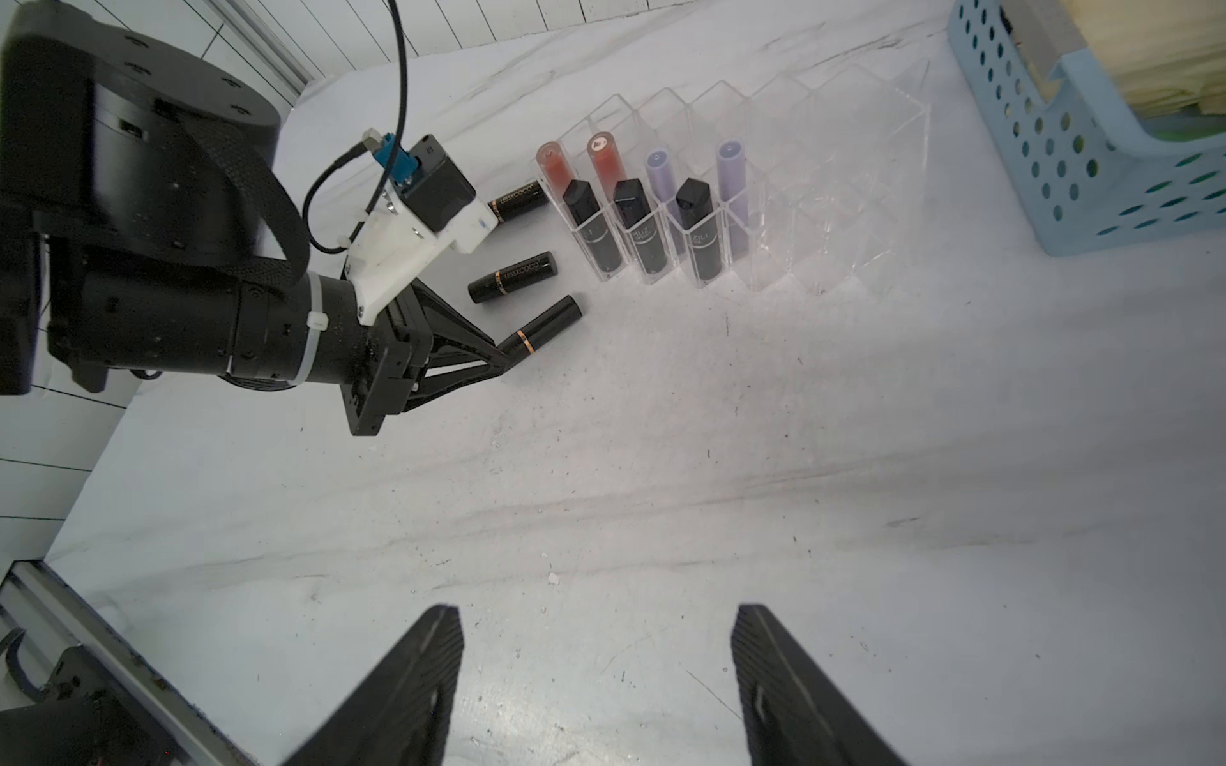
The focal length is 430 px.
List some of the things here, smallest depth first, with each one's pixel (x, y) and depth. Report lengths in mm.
1. purple lip gloss tube: [731, 162], 252 mm
2. purple lip gloss tube: [664, 187], 278 mm

